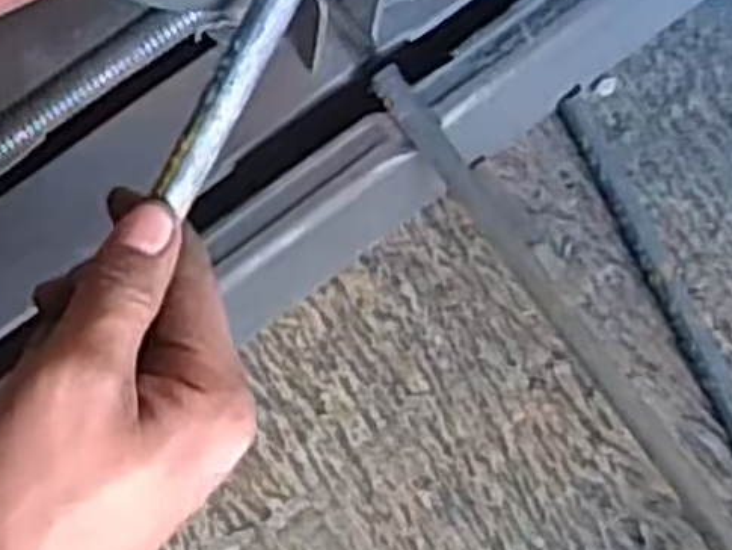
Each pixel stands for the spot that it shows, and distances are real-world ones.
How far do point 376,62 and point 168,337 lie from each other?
203 millimetres

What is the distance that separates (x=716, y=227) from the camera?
55.0 cm

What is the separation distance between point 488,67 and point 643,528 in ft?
0.668

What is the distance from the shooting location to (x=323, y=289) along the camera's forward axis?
20.98 inches

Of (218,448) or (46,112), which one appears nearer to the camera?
(218,448)

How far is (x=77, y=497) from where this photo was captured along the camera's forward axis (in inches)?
11.47

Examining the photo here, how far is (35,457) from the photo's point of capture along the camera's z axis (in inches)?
11.47

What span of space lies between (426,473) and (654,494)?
0.315 feet

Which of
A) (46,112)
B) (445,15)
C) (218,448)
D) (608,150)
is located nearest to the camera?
(218,448)

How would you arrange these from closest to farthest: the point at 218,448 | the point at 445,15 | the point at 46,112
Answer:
the point at 218,448, the point at 46,112, the point at 445,15

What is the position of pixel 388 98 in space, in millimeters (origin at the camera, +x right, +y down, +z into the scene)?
(9, -70, 477)

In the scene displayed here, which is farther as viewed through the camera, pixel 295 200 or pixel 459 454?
pixel 459 454

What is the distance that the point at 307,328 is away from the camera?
0.529 m

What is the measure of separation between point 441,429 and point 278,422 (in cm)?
7.0

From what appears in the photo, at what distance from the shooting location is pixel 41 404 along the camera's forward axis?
294 mm

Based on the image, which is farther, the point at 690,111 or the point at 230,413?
the point at 690,111

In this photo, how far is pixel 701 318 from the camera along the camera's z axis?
0.539m

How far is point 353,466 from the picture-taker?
1.694 feet

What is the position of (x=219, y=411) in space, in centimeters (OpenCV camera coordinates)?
(-3.9, 3.6, 31.7)

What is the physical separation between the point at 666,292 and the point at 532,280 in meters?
0.091

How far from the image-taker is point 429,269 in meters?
0.539

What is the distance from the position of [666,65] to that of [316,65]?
0.592ft

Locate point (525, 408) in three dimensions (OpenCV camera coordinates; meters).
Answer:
(0.069, 0.058, 0.525)
